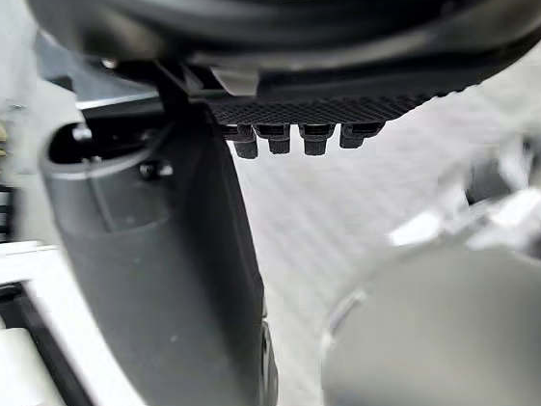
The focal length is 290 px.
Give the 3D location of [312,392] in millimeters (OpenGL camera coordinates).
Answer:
(93, -416, -629)

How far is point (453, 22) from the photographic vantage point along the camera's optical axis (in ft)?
0.15

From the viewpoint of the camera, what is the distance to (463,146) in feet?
1.66

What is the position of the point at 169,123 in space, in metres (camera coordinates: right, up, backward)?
(-0.017, 0.013, -0.051)

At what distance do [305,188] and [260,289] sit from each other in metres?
0.57

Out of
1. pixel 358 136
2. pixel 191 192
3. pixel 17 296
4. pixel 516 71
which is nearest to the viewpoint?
pixel 191 192

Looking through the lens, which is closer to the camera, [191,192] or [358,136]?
[191,192]

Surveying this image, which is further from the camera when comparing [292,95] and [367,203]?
[367,203]

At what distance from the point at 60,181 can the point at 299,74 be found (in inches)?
1.67

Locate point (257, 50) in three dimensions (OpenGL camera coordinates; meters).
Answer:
(-0.002, 0.025, -0.048)

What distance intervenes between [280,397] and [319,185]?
0.49m

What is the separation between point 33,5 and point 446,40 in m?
0.06

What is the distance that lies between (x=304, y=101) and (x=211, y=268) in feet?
0.14

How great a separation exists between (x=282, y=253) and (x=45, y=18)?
628mm

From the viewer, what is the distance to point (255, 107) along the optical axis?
7.2 centimetres

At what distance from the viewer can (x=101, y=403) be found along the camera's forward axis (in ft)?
2.72

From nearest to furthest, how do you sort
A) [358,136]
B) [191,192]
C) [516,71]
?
[191,192], [358,136], [516,71]

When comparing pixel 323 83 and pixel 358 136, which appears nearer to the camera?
pixel 323 83

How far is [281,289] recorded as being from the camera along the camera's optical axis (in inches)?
25.82

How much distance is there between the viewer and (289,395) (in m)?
0.65

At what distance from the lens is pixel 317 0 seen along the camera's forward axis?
1.61 inches

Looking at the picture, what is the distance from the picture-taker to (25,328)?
84.0 cm

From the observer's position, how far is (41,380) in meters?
0.78
